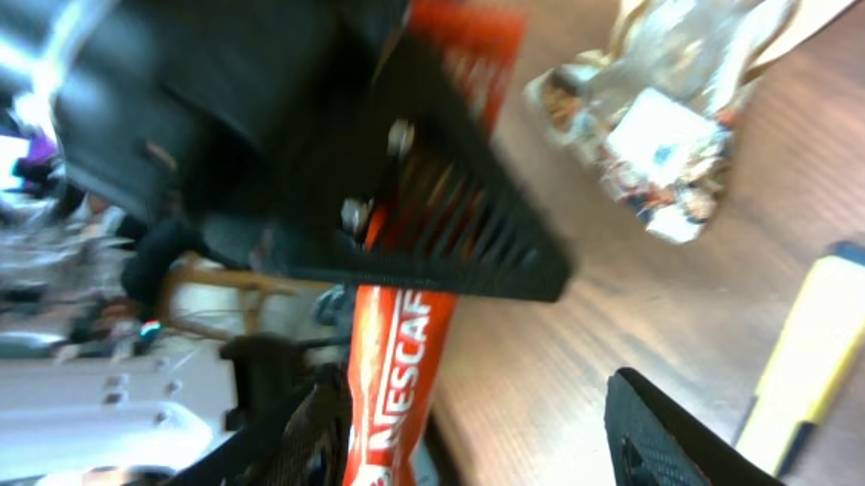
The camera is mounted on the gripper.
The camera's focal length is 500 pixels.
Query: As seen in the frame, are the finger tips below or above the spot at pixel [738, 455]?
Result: above
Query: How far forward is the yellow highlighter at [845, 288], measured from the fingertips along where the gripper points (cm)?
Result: 11.4 centimeters
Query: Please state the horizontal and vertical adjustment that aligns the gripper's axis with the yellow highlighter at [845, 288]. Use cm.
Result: 16.1 centimeters right; 5.2 centimeters down
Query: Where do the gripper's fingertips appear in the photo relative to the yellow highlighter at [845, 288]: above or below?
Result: below
